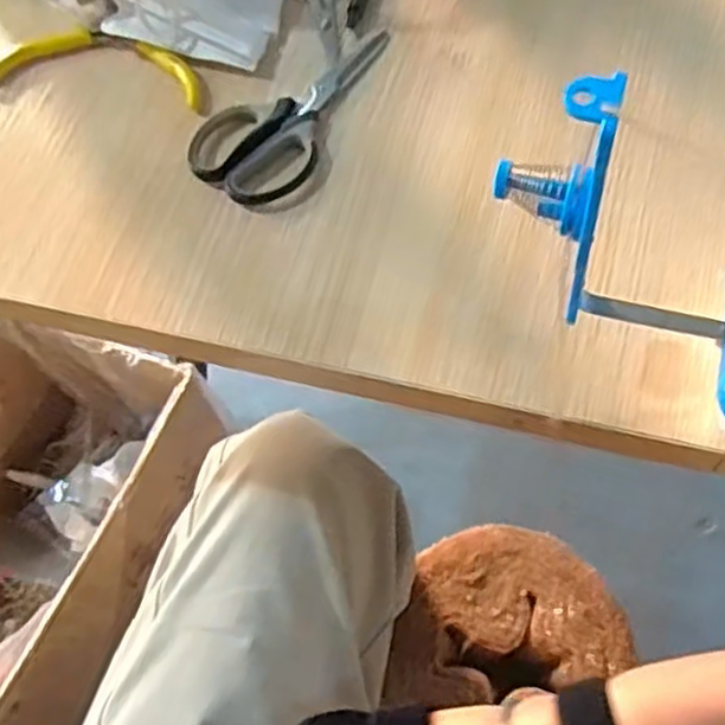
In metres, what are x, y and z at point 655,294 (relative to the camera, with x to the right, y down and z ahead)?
(0.154, -0.035, 0.426)

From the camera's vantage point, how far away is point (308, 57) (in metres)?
0.54

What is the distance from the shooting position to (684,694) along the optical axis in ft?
0.91

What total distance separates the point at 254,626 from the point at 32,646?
363 millimetres

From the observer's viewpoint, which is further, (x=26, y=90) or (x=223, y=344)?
(x=26, y=90)

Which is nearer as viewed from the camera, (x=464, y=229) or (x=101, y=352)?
(x=464, y=229)

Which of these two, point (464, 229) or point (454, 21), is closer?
point (464, 229)

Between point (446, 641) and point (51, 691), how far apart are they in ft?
1.34

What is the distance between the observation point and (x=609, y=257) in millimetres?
439

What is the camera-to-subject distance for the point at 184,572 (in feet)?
1.93

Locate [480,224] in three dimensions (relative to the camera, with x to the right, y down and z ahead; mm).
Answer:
(67, -74, 463)

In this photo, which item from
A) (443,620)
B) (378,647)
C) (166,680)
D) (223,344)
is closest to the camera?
(223,344)

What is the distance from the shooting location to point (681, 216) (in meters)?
0.45

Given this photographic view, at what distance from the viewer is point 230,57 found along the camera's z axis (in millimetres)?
529

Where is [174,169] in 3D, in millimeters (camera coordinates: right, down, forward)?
(-104, -108, 502)

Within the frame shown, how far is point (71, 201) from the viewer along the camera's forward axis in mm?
501

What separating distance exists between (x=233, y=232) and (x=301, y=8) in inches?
6.91

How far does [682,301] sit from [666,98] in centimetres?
14.8

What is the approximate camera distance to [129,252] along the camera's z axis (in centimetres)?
47.9

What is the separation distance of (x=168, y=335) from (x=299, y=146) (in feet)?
0.45

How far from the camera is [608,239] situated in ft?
1.46

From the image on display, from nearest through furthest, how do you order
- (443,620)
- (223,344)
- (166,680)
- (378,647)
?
(223,344) < (166,680) < (378,647) < (443,620)

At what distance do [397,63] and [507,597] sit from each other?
0.63 m
